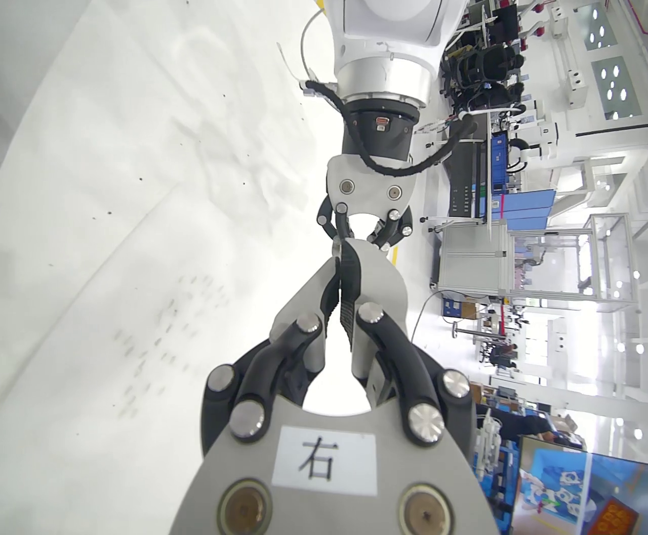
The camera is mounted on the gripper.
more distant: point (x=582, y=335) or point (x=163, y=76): Point (x=582, y=335)
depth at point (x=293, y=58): 36 cm
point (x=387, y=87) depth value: 17 cm
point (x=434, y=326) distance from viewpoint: 341 cm
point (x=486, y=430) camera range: 223 cm
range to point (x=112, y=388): 19 cm
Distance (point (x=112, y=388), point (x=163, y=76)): 30 cm
